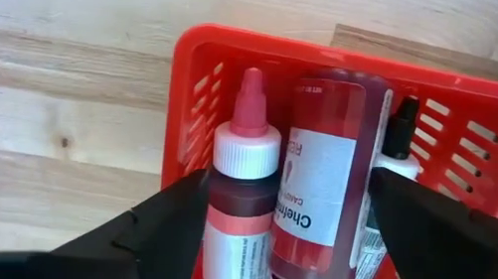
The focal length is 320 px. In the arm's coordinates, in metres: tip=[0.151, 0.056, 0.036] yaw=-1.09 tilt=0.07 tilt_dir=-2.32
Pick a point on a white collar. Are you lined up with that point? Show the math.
White collar: at (247, 157)
Where the gripper would land: (299, 185)
Gap right in the picture ≈ -0.017 m
Gap up in the picture ≈ 0.008 m
Picture right, in the arm's axes = (cos(yaw), sin(yaw)) = (cos(-1.09), sin(-1.09)) = (0.462, -0.887)
Picture up, in the arm's axes = (-sin(yaw), cos(yaw)) = (0.887, 0.462)
Move = gap right · picture right + gap up · picture up = -0.017 · (0.462, -0.887) + 0.008 · (0.887, 0.462) = (-0.001, 0.019) m
Goal = tip + move = (0.151, 0.056) + (-0.001, 0.019) = (0.150, 0.075) m
Length of the move = √((-0.001)² + 0.019²) = 0.019 m
Lined up (within 0.02 m)? 0.019 < 0.02, so yes
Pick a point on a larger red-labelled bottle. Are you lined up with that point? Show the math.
Larger red-labelled bottle: at (323, 193)
Where the gripper would land: (299, 185)
Gap right in the picture ≈ 0.008 m
Gap up in the picture ≈ -0.001 m
Picture right, in the arm's axes = (cos(yaw), sin(yaw)) = (cos(-1.09), sin(-1.09)) = (0.462, -0.887)
Picture up, in the arm's axes = (-sin(yaw), cos(yaw)) = (0.887, 0.462)
Move = gap right · picture right + gap up · picture up = 0.008 · (0.462, -0.887) + (-0.001) · (0.887, 0.462) = (0.003, -0.008) m
Goal = tip + move = (0.151, 0.056) + (0.003, -0.008) = (0.154, 0.048) m
Length of the move = √(0.003² + (-0.008)²) = 0.009 m
Lined up (within 0.02 m)? 0.009 < 0.02, so yes
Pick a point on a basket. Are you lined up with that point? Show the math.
Basket: at (467, 113)
Where the gripper would land: (299, 185)
Gap right in the picture ≈ 0.066 m
Gap up in the picture ≈ 0.018 m
Picture right, in the arm's axes = (cos(yaw), sin(yaw)) = (cos(-1.09), sin(-1.09)) = (0.462, -0.887)
Picture up, in the arm's axes = (-sin(yaw), cos(yaw)) = (0.887, 0.462)
Move = gap right · picture right + gap up · picture up = 0.066 · (0.462, -0.887) + 0.018 · (0.887, 0.462) = (0.046, -0.050) m
Goal = tip + move = (0.151, 0.056) + (0.046, -0.050) = (0.197, 0.006) m
Length of the move = √(0.046² + (-0.050)²) = 0.068 m
Lined up (within 0.02 m)? 0.068 ≥ 0.02, so no
